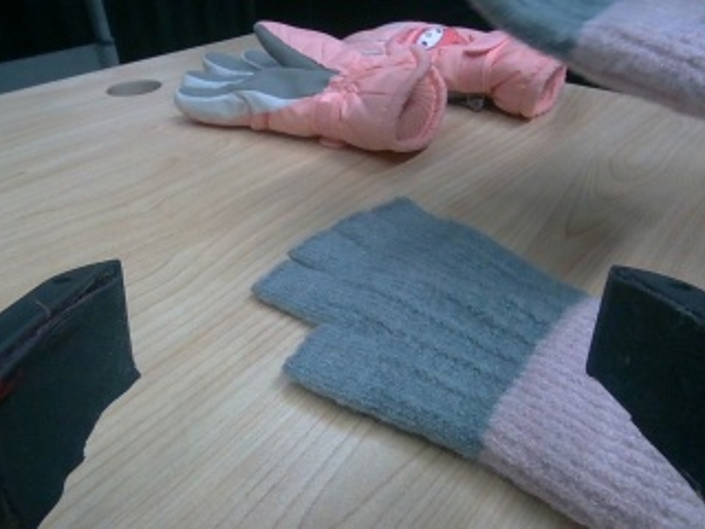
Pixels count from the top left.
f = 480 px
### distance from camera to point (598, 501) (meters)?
roughly 0.123 m

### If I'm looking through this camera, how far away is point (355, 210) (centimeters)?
roughly 25.4 cm

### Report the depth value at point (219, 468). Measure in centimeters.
roughly 13.6 cm

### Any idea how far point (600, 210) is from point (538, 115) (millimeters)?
roughly 137 mm

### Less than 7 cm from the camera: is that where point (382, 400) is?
nope

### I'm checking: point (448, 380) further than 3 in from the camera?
yep

